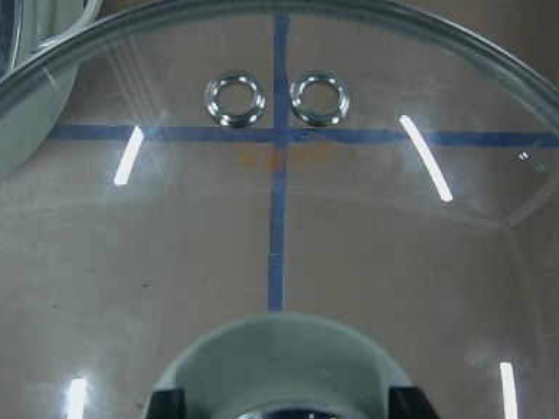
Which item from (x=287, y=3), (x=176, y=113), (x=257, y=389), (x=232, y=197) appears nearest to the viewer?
(x=257, y=389)

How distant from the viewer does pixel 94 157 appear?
446mm

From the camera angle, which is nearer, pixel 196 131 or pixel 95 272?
pixel 196 131

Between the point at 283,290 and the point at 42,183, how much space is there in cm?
18.3

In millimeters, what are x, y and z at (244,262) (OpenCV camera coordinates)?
(-25, 37, 470)

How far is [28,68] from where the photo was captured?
194 mm

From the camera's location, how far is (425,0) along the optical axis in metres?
0.441

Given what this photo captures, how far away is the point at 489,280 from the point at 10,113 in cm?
35.9

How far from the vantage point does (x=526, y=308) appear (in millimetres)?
470

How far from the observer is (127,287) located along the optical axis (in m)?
0.467

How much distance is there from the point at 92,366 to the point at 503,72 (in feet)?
1.216

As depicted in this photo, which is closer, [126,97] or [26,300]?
[126,97]

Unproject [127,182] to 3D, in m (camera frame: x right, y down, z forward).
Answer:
(-0.103, -0.019, 0.448)

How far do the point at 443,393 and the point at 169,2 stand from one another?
1.209 ft

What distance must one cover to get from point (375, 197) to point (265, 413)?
1.092 ft

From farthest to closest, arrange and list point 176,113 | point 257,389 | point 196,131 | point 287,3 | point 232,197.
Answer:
point 232,197
point 196,131
point 176,113
point 287,3
point 257,389

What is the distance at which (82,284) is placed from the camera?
1.526ft

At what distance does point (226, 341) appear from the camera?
0.153 metres

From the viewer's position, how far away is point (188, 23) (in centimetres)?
19.7

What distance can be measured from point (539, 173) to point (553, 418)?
0.596 ft

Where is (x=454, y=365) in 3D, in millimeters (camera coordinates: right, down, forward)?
(121, 108, 476)

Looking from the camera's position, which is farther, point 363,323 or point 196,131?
point 363,323

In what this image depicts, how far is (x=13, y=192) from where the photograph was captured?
44.8 cm
